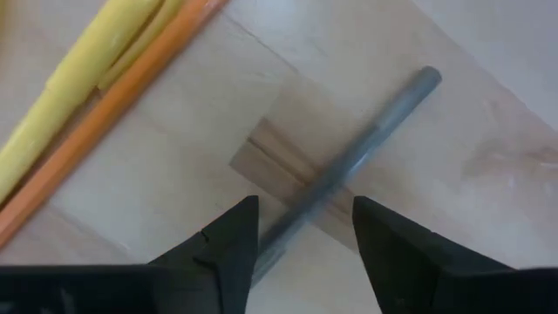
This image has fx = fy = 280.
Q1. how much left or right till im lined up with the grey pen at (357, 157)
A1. Right: 2.0 centimetres

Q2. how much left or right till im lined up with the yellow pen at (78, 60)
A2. Left: 7.8 centimetres

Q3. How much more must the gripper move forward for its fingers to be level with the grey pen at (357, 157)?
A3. 0.7 centimetres

